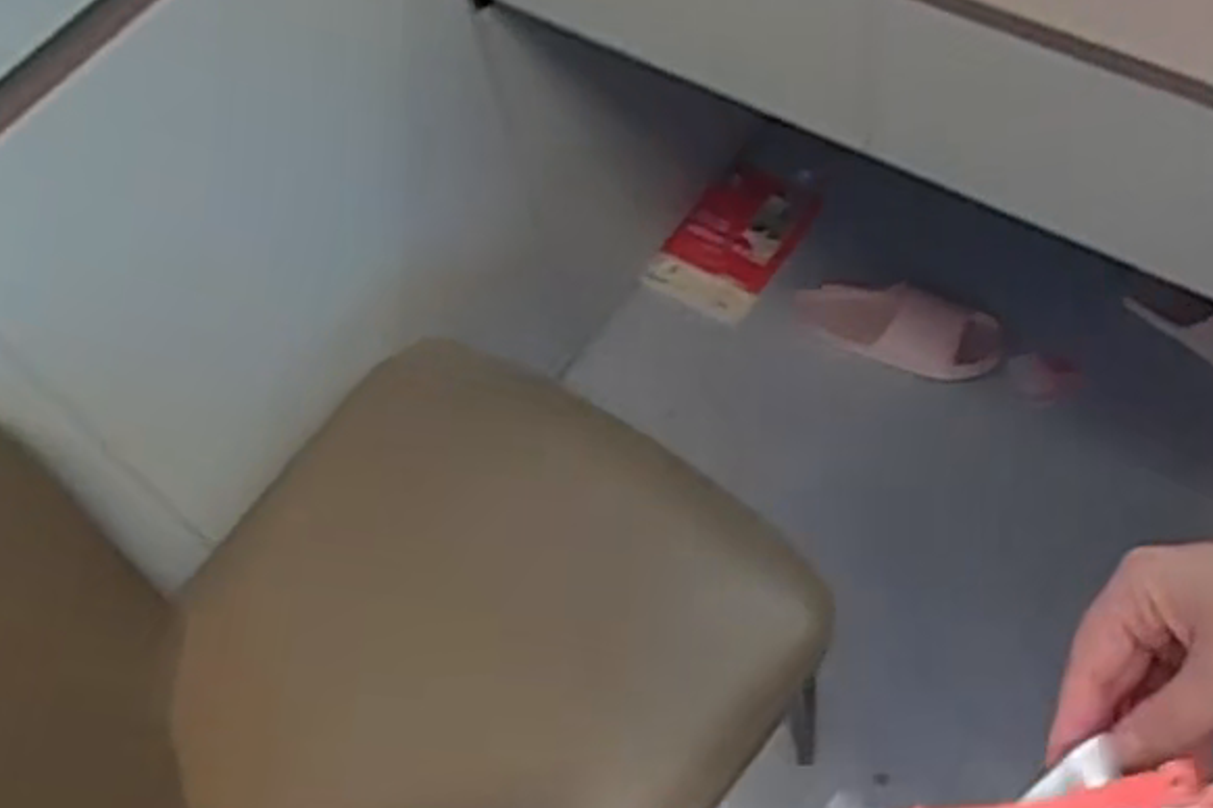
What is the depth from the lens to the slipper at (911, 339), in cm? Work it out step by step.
Edge pixels: (798, 293), (997, 366)
Physical span parallel to the image plane ≈ 26.2 cm
Apparent span = sqrt((997 - 798)^2 + (366 - 293)^2) = 212 px
Focal length ≈ 1250 px
Depth = focal length * physical span / apparent span = 1250 * 26.2 / 212 = 154.5 cm
